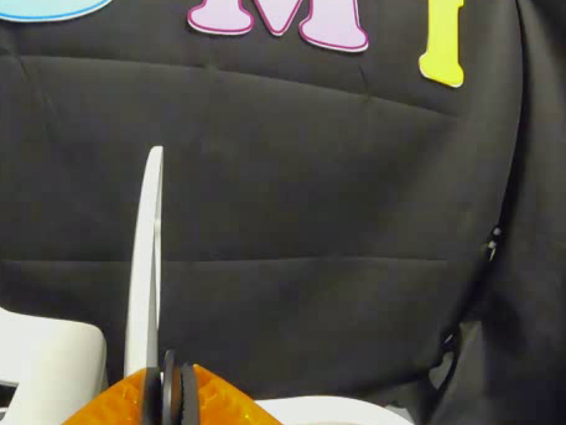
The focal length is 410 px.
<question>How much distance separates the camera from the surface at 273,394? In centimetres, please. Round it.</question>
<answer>86cm</answer>
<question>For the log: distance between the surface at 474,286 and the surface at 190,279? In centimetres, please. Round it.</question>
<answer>82cm</answer>
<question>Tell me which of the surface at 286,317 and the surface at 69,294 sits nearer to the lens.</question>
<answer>The surface at 69,294</answer>
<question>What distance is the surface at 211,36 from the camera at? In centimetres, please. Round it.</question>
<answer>61cm</answer>
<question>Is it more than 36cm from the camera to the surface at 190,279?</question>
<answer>Yes</answer>
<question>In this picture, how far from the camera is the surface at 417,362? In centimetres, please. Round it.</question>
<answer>105cm</answer>
